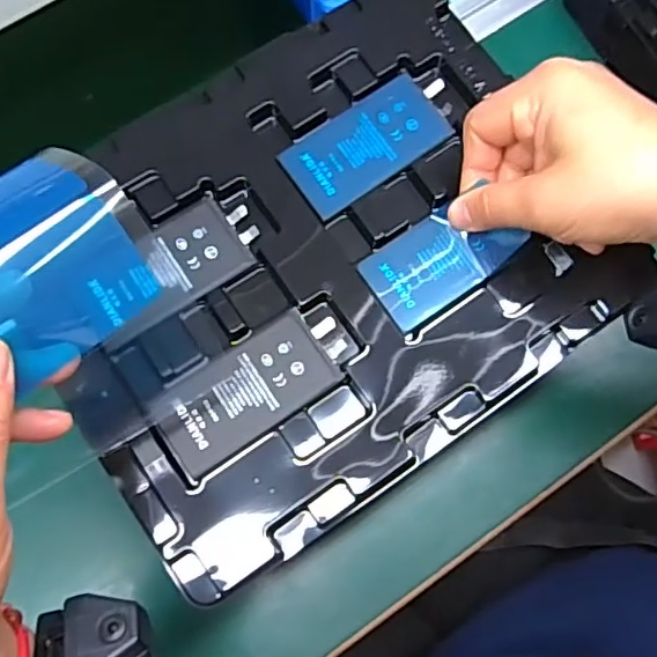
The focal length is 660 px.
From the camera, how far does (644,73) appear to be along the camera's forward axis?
0.484 meters

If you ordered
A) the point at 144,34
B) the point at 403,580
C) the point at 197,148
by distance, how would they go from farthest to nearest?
the point at 144,34 > the point at 403,580 > the point at 197,148

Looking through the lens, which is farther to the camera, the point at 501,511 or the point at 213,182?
the point at 501,511

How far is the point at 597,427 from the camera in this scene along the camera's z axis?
0.444 meters

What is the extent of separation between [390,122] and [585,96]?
0.359 ft

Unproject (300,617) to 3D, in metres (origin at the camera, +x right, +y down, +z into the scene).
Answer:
(-0.018, 0.180, 0.406)

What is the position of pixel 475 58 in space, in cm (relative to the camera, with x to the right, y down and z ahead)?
(7.8, -14.3, 35.6)

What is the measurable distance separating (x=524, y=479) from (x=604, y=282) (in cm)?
16.0

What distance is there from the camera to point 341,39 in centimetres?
35.6

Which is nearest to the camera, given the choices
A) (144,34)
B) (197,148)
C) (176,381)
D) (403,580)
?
(176,381)

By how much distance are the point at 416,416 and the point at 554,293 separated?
107 millimetres

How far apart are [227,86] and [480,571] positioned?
0.396 metres

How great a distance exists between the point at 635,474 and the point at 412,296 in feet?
3.183

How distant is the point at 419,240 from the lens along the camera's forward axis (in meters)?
0.337

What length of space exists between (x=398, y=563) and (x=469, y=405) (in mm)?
160

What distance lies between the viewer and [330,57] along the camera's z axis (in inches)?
13.94

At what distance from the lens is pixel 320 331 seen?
1.064ft

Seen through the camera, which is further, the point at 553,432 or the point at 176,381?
the point at 553,432

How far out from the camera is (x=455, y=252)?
1.087 ft

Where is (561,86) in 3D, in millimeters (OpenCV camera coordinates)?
(96, -99, 274)

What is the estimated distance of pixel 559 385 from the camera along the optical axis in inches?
17.92

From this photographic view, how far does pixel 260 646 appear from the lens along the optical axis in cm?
40.0

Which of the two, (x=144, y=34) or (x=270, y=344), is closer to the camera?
(x=270, y=344)
